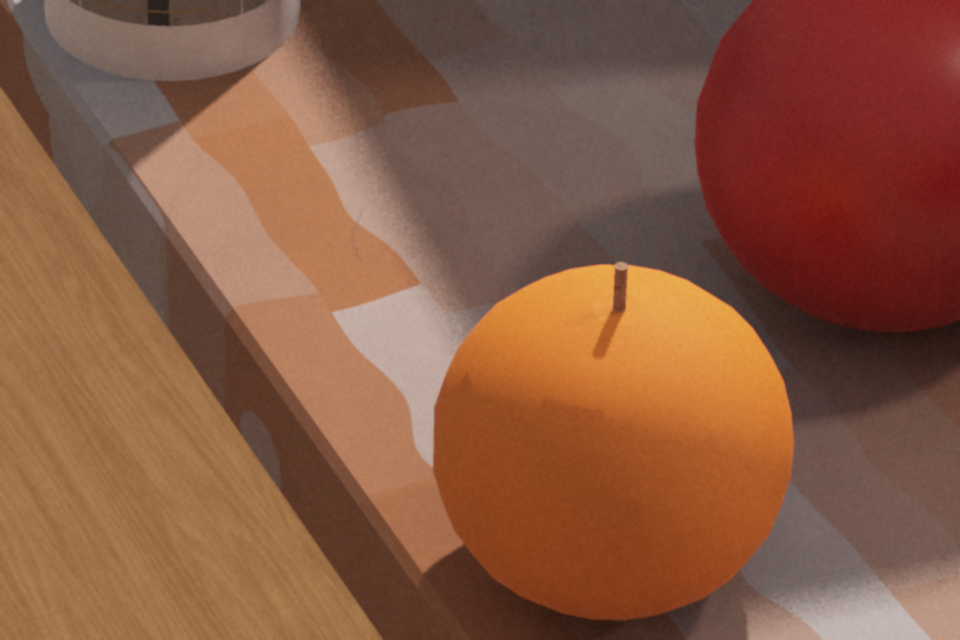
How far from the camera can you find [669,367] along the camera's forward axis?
2.758ft

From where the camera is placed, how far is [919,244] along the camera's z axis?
91.0 centimetres

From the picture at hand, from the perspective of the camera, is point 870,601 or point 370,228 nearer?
point 870,601

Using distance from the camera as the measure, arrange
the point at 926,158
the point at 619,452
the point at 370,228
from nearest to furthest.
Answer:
the point at 619,452 → the point at 926,158 → the point at 370,228

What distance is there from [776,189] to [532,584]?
0.111m

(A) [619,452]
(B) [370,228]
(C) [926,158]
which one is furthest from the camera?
(B) [370,228]

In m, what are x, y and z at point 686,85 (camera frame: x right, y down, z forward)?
(0.047, -0.054, 1.027)

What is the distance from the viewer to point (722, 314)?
0.858 meters

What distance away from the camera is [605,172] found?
998 mm

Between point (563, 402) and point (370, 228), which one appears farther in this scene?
point (370, 228)

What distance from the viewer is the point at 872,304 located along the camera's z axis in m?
0.922

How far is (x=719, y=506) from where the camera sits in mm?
843

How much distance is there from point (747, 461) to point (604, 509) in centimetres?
3.0

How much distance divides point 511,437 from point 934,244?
0.117m

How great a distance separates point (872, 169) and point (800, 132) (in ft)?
0.055

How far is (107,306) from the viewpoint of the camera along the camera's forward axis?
235.4 centimetres

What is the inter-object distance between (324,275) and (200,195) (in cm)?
4.0

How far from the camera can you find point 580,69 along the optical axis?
103.1 cm

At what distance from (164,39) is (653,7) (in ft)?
0.389

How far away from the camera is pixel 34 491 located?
2.231 meters

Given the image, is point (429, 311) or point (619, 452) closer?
point (619, 452)

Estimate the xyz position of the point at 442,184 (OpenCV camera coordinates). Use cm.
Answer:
(-0.8, -3.0, 99.3)

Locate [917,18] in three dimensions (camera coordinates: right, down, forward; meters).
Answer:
(0.089, -0.061, 0.913)
